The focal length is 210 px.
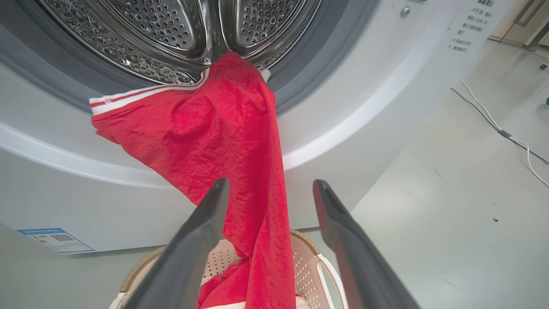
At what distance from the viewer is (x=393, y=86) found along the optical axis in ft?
0.68

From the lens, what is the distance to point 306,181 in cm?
32.7

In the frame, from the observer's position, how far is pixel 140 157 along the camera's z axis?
0.675ft

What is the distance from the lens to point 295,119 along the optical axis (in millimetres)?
240

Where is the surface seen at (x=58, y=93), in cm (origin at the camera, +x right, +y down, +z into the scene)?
(-19.2, -6.3, 17.4)

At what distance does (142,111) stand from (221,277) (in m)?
0.30

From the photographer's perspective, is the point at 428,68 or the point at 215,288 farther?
the point at 215,288

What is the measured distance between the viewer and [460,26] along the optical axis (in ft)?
0.54

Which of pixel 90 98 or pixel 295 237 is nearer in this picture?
pixel 90 98

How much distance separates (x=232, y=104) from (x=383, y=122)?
6.92 inches

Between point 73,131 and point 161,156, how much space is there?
10.0cm

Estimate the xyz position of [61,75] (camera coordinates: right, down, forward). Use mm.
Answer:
(-182, -76, 167)

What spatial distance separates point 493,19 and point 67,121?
0.40 metres

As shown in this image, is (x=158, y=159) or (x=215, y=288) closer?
(x=158, y=159)

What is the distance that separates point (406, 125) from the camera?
258 millimetres

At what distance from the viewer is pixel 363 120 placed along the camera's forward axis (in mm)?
239

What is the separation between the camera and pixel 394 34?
0.18 meters

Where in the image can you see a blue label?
(55, 239)
